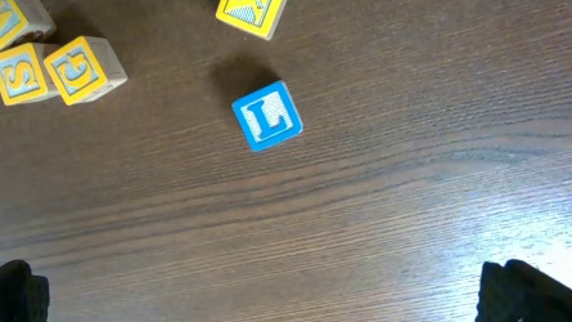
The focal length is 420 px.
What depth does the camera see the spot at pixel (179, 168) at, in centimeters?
Estimated at 26.7 centimeters.
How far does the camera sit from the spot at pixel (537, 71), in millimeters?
I'd estimate 249 millimeters.
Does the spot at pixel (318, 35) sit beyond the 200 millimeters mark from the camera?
yes
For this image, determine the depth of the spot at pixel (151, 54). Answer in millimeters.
I'd estimate 252 millimeters.
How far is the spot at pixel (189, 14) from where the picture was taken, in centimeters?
Maybe 24.6 centimeters.
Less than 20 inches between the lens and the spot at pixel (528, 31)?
yes
